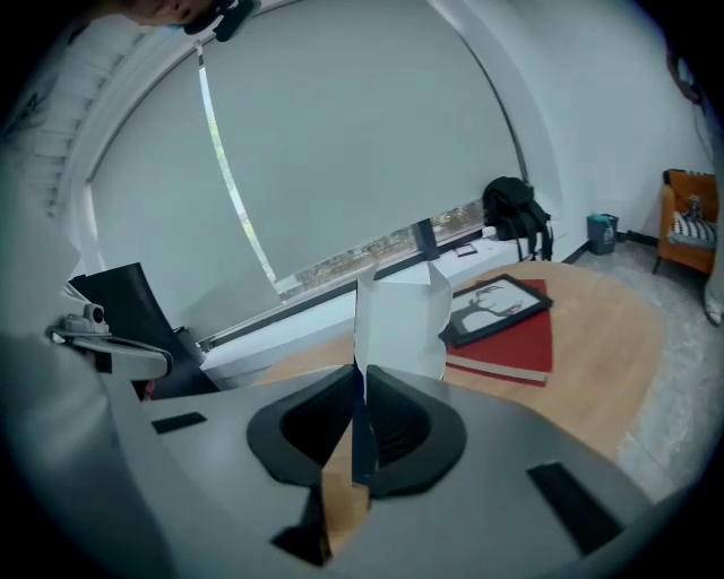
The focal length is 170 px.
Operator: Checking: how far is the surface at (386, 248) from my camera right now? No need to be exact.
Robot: Its depth is about 1.01 meters.
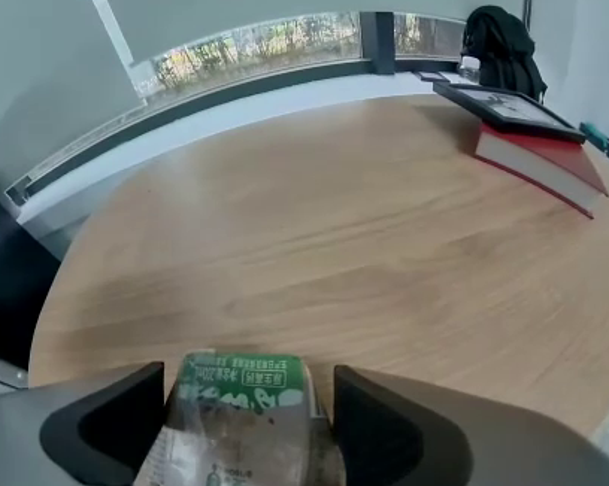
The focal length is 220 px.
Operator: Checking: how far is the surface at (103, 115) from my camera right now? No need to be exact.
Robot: Its depth is about 0.49 meters.
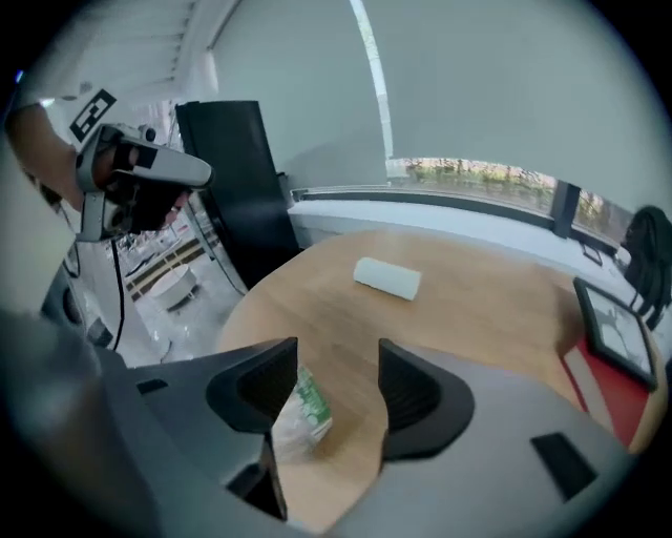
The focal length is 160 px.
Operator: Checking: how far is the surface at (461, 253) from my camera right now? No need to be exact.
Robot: Its depth is about 0.28 meters.
